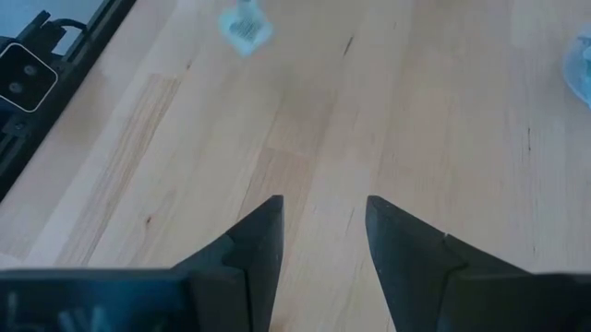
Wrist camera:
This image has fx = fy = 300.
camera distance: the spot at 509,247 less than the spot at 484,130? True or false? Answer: True.
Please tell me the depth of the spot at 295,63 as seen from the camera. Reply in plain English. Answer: 28 cm.
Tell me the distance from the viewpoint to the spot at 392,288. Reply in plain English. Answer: Maybe 8 cm.
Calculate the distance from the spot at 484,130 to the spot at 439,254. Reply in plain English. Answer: Close to 23 cm.
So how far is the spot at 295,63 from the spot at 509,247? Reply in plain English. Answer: About 23 cm apart.
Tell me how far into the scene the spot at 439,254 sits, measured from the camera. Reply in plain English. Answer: Around 7 cm.
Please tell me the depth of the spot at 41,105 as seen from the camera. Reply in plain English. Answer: It's roughly 26 cm from the lens.
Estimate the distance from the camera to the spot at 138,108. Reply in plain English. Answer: 27 cm or so.
